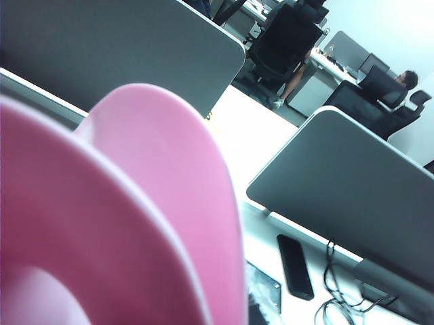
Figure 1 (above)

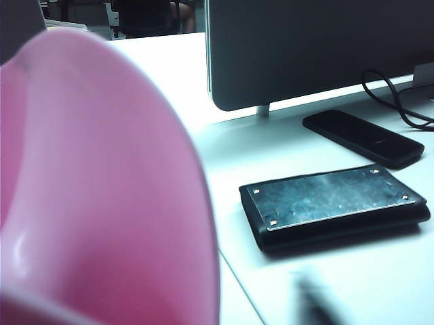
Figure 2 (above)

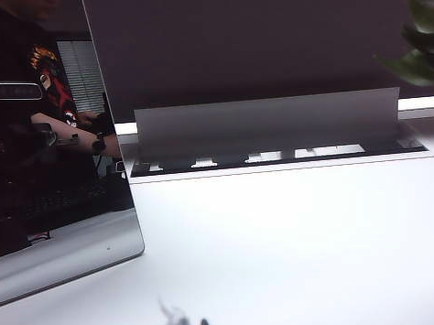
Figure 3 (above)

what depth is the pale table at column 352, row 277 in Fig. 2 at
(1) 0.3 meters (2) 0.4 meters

1

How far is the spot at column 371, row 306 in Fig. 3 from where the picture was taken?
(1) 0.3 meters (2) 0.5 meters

1

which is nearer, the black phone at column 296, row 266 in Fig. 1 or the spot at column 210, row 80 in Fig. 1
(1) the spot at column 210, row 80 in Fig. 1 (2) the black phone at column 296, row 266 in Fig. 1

1

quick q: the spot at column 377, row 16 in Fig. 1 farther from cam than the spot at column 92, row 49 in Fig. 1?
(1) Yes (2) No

1

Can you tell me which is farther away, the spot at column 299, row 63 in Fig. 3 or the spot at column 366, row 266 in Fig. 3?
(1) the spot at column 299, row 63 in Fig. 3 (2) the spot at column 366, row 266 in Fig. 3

1

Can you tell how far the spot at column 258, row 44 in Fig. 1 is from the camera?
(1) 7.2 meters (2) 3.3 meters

2

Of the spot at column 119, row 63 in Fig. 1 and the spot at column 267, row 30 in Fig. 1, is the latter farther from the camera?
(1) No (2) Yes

2

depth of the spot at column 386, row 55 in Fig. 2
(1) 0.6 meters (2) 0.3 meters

1

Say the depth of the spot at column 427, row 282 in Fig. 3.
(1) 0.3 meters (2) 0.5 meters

1

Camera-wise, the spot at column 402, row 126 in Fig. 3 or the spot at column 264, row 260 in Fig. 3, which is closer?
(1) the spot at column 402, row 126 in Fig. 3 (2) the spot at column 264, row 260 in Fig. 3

2

